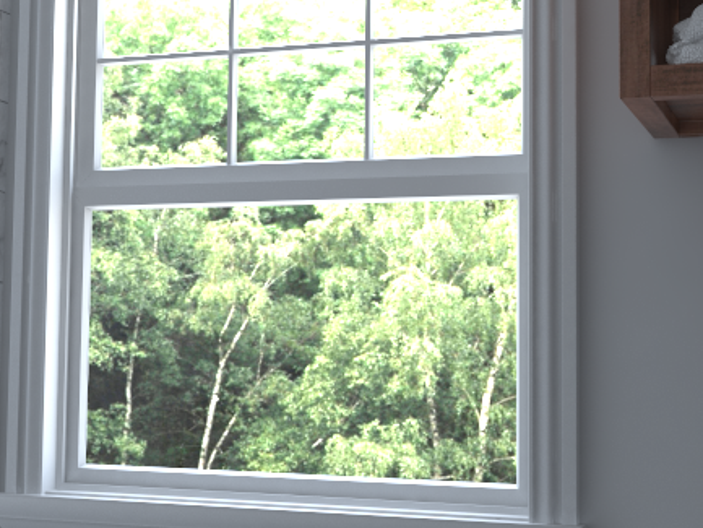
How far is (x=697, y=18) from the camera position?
186 cm

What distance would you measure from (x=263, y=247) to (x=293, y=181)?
12.7 metres

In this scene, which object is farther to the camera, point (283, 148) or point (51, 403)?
point (283, 148)

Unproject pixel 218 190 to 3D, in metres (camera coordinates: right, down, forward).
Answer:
(-0.23, -0.13, 2.46)

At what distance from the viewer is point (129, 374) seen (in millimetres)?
14771

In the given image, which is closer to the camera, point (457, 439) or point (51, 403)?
point (51, 403)

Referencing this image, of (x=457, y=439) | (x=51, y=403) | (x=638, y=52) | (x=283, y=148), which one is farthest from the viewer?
(x=283, y=148)

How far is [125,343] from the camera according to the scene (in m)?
14.8

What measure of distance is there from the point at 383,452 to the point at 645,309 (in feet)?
40.8

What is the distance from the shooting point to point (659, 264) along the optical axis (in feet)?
7.16

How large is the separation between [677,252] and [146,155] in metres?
13.5

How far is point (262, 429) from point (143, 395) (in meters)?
1.28

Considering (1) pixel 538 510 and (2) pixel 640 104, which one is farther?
(1) pixel 538 510

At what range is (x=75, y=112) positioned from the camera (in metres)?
2.58

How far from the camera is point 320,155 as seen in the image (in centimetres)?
1534

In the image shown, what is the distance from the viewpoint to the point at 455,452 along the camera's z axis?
14.4 metres

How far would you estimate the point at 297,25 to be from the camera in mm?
15711

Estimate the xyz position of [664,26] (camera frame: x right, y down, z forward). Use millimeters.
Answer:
(430, -326, 2003)

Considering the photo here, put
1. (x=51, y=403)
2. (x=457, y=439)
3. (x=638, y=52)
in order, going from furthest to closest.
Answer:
(x=457, y=439), (x=51, y=403), (x=638, y=52)

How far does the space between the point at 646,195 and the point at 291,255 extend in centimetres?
1287

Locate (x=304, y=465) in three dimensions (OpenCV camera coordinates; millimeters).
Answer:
(-479, 2023, 14508)

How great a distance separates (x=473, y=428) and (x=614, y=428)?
12.3 m

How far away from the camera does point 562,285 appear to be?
2198 mm
